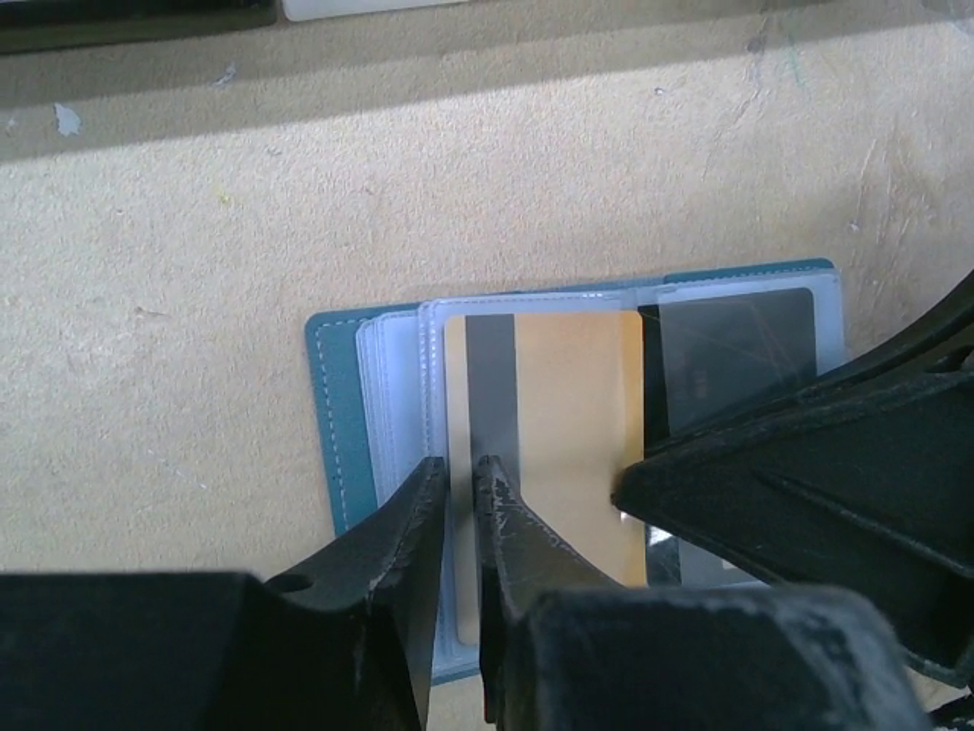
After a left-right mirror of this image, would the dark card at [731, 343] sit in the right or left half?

left

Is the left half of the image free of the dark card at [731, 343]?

yes

